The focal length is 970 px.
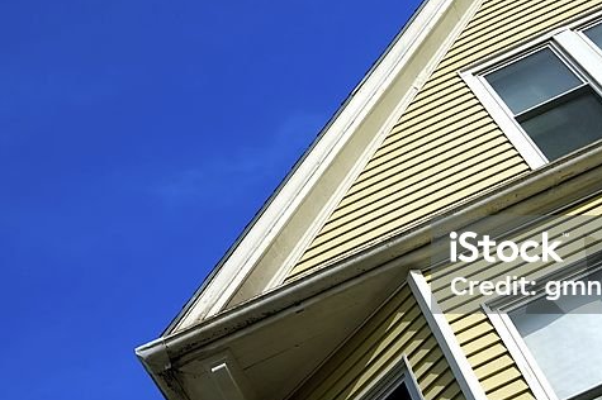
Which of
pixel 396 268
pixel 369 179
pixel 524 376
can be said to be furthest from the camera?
pixel 369 179

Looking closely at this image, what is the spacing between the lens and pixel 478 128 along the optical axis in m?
9.18

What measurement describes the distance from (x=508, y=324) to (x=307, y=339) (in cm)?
173

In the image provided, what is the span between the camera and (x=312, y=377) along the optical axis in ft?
26.4

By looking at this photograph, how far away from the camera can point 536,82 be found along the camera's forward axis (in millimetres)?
9640

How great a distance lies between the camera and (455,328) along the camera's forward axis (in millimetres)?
7035

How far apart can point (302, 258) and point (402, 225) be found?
97cm

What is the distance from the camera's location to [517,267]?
7278mm

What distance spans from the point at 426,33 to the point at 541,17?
1.30 metres

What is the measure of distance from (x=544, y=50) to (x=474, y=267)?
141 inches

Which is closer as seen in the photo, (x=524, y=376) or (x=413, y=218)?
(x=524, y=376)

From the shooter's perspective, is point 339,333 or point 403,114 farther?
point 403,114

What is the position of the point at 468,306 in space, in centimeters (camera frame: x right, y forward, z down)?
(121, 713, 77)

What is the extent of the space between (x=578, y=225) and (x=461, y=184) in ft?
4.60

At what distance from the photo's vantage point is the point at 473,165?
8.72 metres

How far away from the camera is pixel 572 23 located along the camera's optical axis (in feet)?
33.8

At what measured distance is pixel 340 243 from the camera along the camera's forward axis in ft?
28.5

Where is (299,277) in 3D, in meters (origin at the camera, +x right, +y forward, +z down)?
(-0.01, 7.81, 0.61)

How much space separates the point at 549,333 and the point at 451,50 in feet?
15.5

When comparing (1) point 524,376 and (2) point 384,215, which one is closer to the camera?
(1) point 524,376

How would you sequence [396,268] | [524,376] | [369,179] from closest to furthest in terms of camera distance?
[524,376]
[396,268]
[369,179]

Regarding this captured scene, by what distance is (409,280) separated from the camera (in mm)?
7576

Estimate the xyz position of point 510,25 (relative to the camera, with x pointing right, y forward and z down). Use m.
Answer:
(2.36, 10.87, -1.96)
